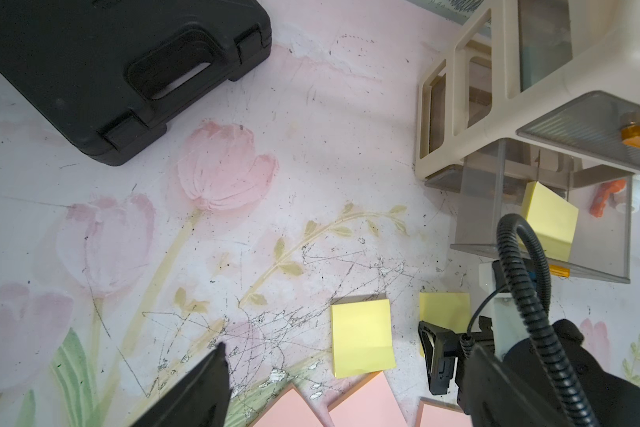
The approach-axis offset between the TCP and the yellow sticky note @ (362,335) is 0.166 m.
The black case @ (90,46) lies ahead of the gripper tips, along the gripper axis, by 0.219 m.
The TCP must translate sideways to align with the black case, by 0.237 m left.
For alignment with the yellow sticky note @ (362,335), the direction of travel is right.
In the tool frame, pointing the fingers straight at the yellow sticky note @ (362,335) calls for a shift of 0.018 m right and 0.184 m down.
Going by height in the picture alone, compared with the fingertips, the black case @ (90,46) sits higher.
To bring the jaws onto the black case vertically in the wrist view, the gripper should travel 0.106 m up.
